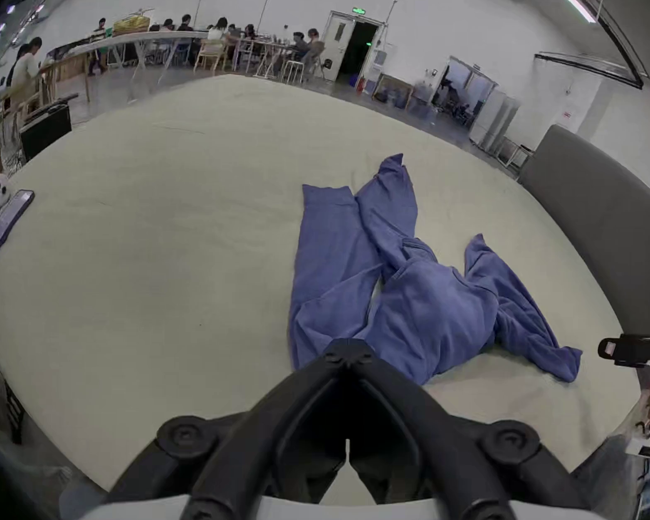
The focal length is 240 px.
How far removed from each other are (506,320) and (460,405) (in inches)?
5.68

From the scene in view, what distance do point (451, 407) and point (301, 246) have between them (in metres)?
0.248

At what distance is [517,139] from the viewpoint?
5.299 metres

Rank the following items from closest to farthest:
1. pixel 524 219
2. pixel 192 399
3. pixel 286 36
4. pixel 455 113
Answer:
pixel 192 399, pixel 524 219, pixel 286 36, pixel 455 113

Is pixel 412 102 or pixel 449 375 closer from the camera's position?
pixel 449 375

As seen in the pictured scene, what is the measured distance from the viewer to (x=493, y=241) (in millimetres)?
453

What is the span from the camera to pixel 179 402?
0.147 metres

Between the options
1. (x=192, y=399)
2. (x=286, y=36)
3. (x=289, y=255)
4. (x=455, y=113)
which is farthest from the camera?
(x=455, y=113)

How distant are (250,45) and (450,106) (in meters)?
6.208

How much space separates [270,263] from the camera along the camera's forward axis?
26.2 cm

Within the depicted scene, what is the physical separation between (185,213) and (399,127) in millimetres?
1036

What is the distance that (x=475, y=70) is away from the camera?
4.328 meters

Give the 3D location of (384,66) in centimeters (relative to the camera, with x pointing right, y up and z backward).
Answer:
(149.4, 531.7, -489.2)

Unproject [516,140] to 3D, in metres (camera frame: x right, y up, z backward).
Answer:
(6.282, 3.891, -5.335)

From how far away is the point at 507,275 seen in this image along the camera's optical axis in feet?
1.083

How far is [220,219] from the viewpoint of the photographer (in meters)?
0.284

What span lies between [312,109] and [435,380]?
888 millimetres

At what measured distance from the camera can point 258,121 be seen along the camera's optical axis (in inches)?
21.49

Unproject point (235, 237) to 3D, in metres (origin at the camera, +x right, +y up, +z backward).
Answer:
(-0.108, 0.025, -0.272)

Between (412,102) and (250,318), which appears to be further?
(412,102)

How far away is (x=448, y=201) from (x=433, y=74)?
23.440 ft

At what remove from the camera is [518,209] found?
2.344 ft

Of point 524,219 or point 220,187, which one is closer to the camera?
point 220,187
